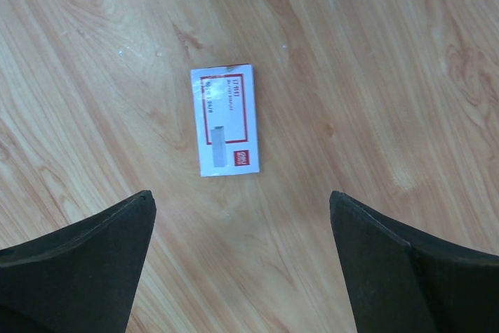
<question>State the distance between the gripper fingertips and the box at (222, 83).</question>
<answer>77 millimeters</answer>
